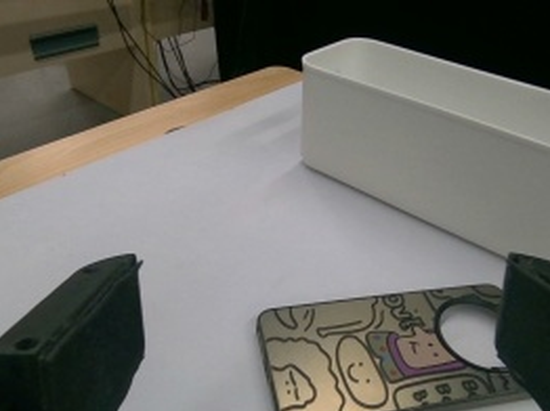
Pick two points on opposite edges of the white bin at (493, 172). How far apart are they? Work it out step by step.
Actual size: about 12.7 cm
Edges: (474, 241), (519, 82)
Apparent size = sqrt((519 - 474)^2 + (241 - 82)^2) = 165 px
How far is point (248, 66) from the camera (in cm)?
129.7
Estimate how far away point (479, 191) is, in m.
0.307
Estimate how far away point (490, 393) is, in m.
0.233
